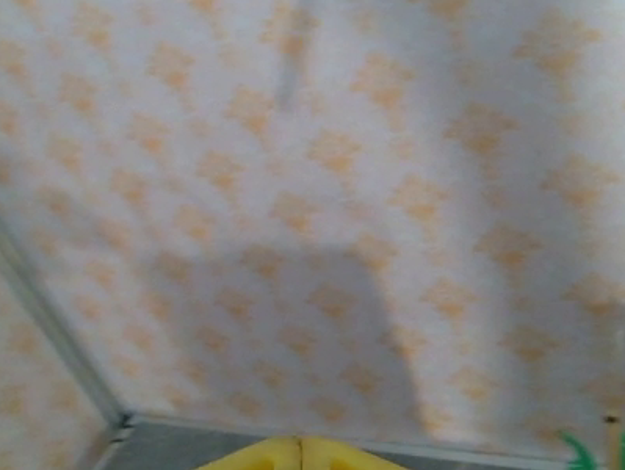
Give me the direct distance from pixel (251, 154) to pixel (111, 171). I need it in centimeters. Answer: 20.7 centimeters
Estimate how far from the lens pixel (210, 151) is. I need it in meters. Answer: 0.662 meters
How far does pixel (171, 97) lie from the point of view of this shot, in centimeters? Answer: 64.3 centimeters
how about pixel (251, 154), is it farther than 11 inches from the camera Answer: Yes
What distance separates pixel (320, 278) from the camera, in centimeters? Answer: 70.3 centimeters
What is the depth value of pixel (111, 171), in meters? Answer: 0.743 meters
